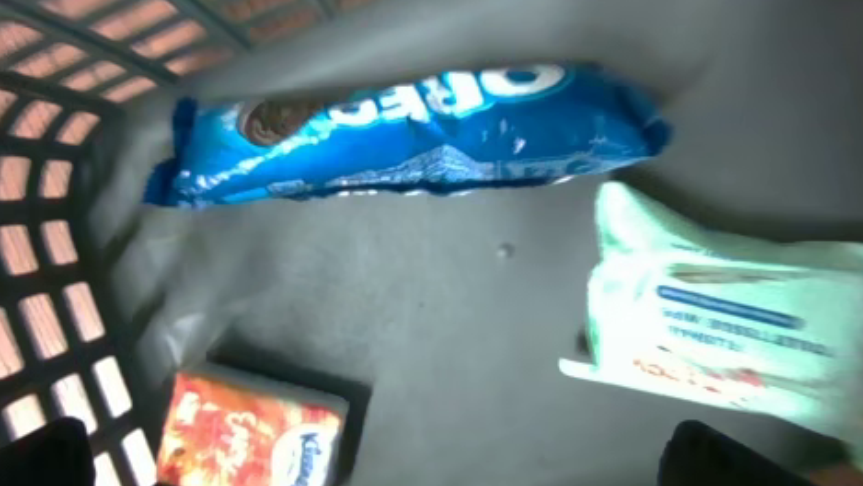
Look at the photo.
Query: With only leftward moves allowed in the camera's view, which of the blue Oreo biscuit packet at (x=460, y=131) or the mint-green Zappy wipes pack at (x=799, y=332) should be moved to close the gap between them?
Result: the mint-green Zappy wipes pack
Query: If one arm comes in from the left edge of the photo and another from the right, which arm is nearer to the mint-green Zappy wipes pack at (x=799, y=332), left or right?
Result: right
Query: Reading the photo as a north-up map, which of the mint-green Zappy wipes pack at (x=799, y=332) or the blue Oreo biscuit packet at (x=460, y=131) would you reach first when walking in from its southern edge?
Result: the mint-green Zappy wipes pack
